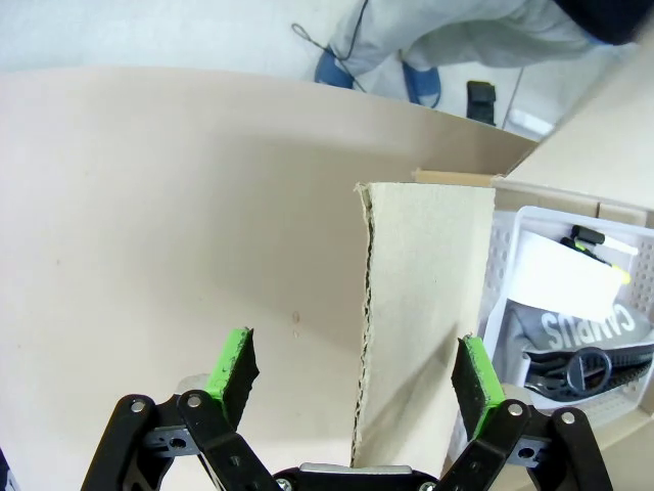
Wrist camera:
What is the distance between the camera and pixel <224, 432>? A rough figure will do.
Maybe 9 cm.

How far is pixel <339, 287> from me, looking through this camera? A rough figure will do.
The camera is 28 cm from pixel <339, 287>.

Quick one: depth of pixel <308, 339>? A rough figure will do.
The depth is 29 cm.

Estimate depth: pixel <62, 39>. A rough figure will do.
I'd say 84 cm.

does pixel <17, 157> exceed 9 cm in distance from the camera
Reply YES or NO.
YES

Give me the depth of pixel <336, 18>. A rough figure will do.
Somewhere near 102 cm.

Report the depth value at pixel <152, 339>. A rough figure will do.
Depth: 26 cm.

